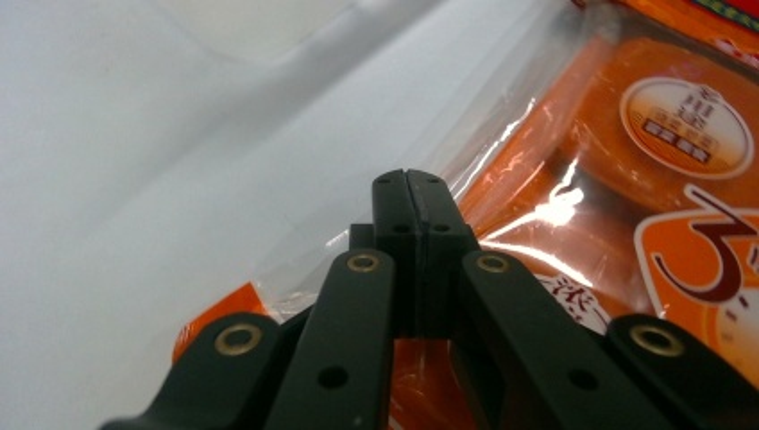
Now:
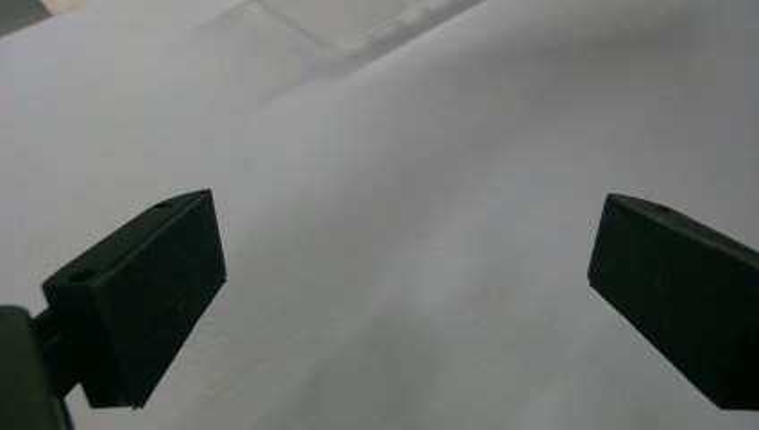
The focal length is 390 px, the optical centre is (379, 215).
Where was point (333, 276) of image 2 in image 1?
out of view
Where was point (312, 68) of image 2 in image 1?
[206, 111]
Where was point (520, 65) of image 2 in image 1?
[561, 112]
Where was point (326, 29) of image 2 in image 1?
[227, 18]
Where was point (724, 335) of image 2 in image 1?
on the gripper
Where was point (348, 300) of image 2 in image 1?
out of view
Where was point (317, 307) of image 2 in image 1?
out of view
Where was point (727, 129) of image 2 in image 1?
out of view
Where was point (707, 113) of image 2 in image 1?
out of view
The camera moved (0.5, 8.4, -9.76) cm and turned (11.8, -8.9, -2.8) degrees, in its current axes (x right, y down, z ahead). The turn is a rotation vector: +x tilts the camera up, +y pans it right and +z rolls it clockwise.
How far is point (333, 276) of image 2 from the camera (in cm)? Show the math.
Same point in image 1: out of view, so can't triangulate
Estimated depth ≈ 16.0 cm
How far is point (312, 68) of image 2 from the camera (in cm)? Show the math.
Same point in image 1: (206, 111)
Lens distortion: small
With the camera's turn undone = (206, 111) rotated by (-11.8, 8.9, 2.8) degrees = (282, 191)
Disparity in y = 191 - 68 = 123 px
Pixels from centre = 191 - 215 = -24 px
Depth = (focal length * move down - pixels from centre * move ahead) / disparity = (390 * 8.4 - (-24) * (-9.76)) / 123 = (3276 - 234.24) / 123 = 3041.76 / 123 = 24.7 cm
